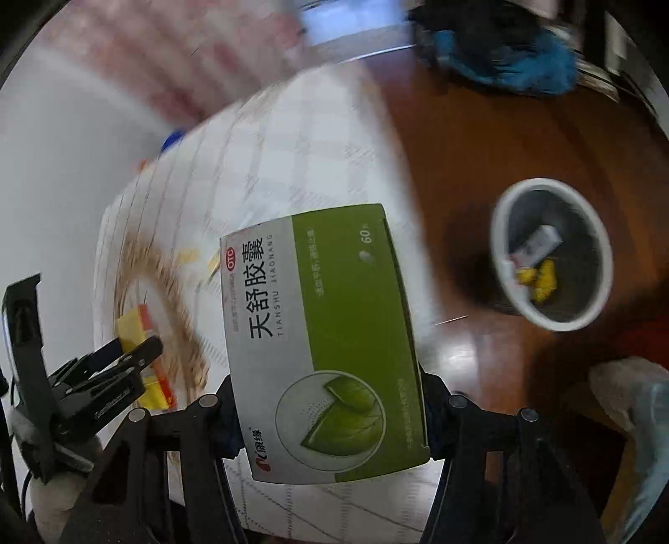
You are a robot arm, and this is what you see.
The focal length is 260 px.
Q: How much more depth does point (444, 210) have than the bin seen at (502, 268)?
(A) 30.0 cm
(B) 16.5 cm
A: (A)
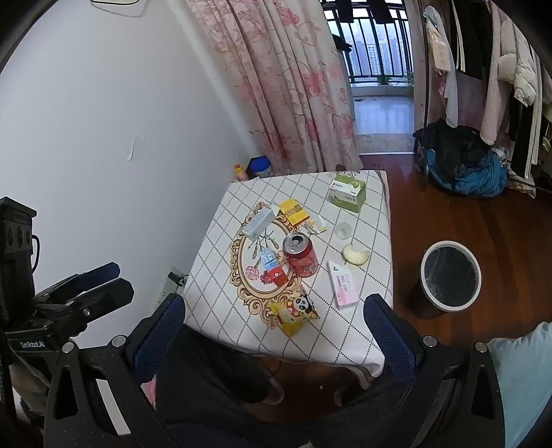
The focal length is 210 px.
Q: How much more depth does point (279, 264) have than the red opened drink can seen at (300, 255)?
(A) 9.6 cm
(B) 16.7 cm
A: (A)
